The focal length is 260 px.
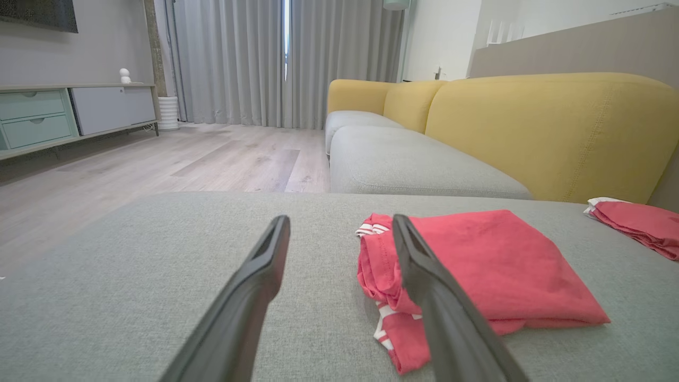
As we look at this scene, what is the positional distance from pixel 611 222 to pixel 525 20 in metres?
1.749

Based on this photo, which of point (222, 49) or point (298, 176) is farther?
point (222, 49)

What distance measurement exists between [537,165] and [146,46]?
364.6 cm

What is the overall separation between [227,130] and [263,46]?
1.173 m

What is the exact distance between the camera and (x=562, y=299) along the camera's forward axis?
21.8 centimetres

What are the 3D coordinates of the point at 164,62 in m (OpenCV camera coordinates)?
(-2.103, -1.686, 3.043)

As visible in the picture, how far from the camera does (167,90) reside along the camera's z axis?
3.101 metres

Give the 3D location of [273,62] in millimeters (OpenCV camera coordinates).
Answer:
(-830, -1782, 3276)

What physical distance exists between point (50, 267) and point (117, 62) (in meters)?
3.024

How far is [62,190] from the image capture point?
1254 mm

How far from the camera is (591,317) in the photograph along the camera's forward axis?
217 millimetres

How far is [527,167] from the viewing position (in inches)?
31.81

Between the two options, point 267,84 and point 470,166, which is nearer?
point 470,166

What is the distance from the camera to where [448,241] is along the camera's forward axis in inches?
9.85

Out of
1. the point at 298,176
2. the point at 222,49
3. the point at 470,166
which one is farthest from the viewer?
the point at 222,49

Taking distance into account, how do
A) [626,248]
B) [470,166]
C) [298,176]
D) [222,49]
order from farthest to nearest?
[222,49] > [298,176] > [470,166] > [626,248]

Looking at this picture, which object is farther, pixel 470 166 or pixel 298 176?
pixel 298 176

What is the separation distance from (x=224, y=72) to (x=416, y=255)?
153.89 inches

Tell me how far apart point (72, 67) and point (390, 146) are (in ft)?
8.324

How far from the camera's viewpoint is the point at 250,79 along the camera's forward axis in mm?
3326

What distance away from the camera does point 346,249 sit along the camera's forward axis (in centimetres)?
30.6

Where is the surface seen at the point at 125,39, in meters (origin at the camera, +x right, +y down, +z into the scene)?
(-2.064, -1.572, 2.391)

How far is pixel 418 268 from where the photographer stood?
0.256 feet
